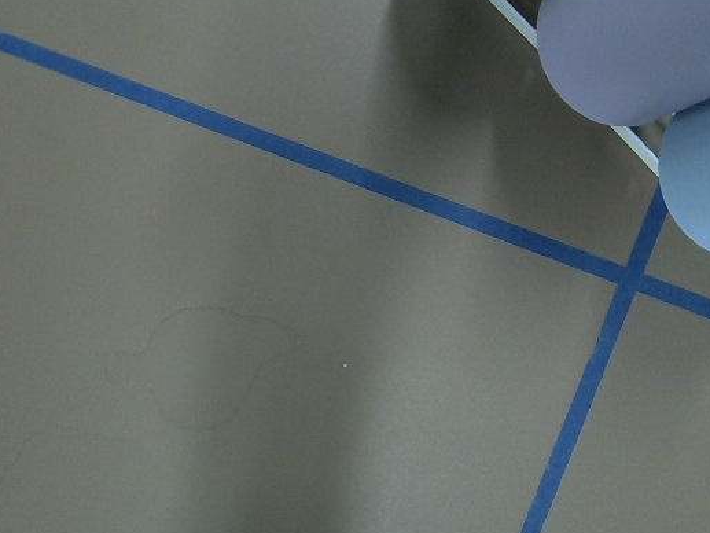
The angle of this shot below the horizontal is 84 deg.
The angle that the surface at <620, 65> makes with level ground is 76 deg.
